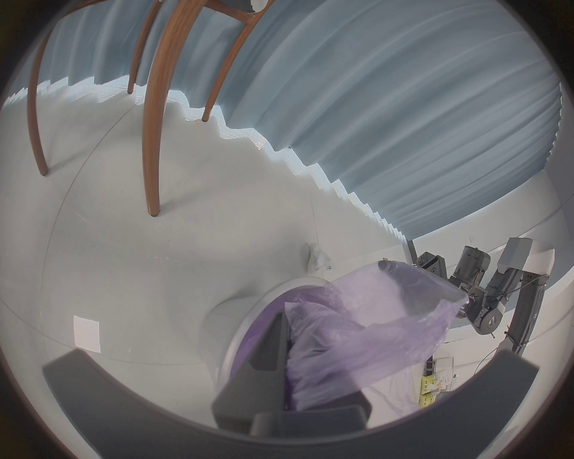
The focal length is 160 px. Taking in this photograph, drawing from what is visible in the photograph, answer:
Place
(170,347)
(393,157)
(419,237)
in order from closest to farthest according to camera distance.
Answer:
1. (170,347)
2. (393,157)
3. (419,237)

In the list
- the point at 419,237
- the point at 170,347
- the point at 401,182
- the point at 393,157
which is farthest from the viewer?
the point at 419,237

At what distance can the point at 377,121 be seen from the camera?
1.843ft

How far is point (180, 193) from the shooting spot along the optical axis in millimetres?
345

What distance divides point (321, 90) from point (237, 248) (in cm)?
57.8

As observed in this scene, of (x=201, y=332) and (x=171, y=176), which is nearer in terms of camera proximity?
(x=201, y=332)

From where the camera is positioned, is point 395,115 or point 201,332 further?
point 395,115

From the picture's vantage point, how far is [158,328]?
21.5cm

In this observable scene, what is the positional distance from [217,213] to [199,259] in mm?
132

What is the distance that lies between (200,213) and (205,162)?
0.182 metres

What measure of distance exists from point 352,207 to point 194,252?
0.968 meters

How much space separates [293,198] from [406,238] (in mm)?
2301

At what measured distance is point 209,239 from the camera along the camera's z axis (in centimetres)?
35.8

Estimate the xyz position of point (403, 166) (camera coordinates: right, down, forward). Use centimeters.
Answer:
(70.2, -38.3, 76.0)

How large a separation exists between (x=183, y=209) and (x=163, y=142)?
23.7 cm

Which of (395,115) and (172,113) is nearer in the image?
(172,113)

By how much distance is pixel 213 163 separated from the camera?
0.444 meters

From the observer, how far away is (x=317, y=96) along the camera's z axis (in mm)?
428

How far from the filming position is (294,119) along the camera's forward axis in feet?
1.680

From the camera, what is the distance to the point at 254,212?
0.476 metres

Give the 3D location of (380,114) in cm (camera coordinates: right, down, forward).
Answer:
(42.6, -52.4, 53.3)

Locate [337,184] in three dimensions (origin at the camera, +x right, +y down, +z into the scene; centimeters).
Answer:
(33.8, -29.9, 98.3)

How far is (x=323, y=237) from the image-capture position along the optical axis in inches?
25.90
